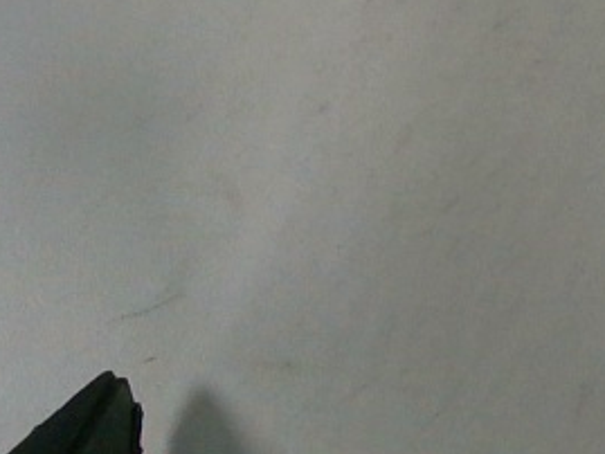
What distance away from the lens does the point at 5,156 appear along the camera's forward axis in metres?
0.121

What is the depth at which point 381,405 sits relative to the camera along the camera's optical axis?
11.2 centimetres

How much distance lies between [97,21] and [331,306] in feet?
0.168

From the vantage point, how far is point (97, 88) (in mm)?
123

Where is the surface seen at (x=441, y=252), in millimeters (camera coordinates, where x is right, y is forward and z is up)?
(18, 116, -3)

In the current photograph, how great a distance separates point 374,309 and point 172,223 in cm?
2.8

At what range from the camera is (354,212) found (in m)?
0.118

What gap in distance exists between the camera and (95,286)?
116 millimetres

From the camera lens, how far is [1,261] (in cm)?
11.8

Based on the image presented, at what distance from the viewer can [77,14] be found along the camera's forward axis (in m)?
0.126

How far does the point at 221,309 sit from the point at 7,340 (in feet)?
0.087

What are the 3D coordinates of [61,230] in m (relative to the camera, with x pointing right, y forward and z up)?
(-0.031, 0.118, 0.000)

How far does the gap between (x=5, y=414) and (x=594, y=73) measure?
9.0 cm

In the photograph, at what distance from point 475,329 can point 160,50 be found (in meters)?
0.057

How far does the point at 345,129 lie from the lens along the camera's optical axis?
0.121 metres

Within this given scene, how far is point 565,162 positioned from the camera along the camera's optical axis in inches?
4.71

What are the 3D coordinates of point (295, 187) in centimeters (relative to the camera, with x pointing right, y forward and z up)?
(-0.1, 11.9, 0.5)
